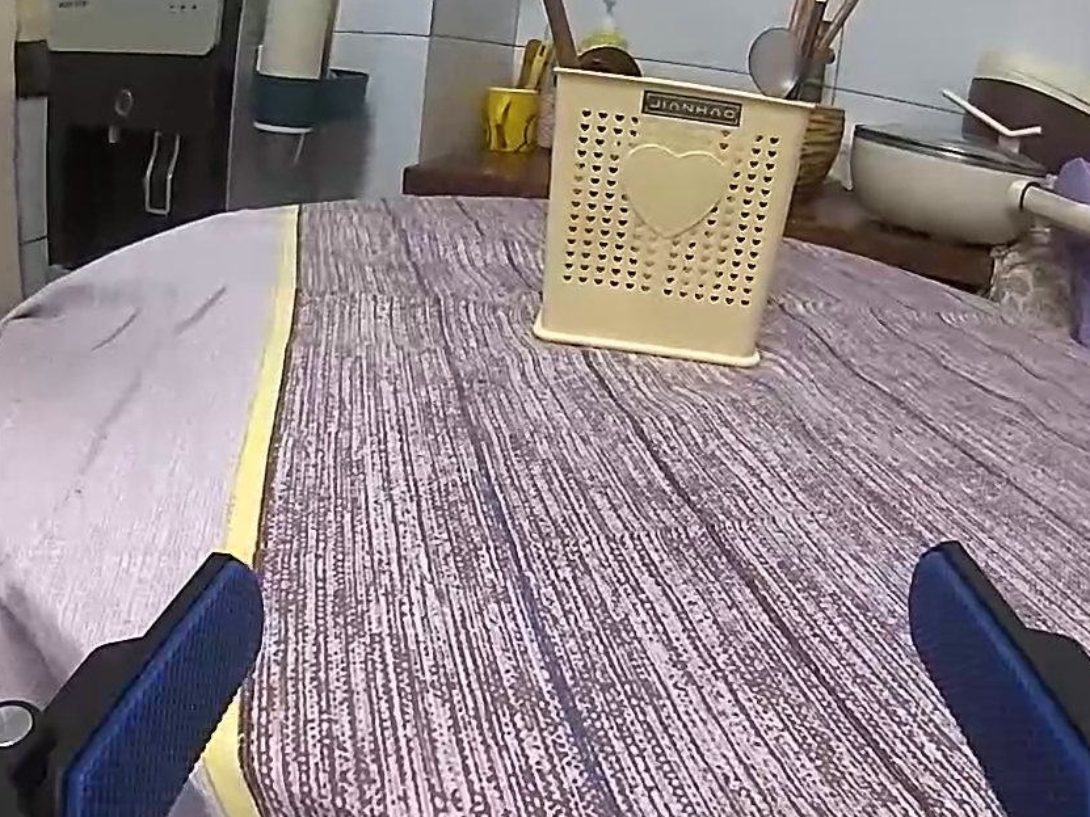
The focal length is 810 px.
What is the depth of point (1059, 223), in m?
0.849
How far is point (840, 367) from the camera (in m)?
0.477
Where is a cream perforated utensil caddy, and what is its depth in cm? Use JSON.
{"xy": [666, 188], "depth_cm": 43.2}
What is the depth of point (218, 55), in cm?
84.1
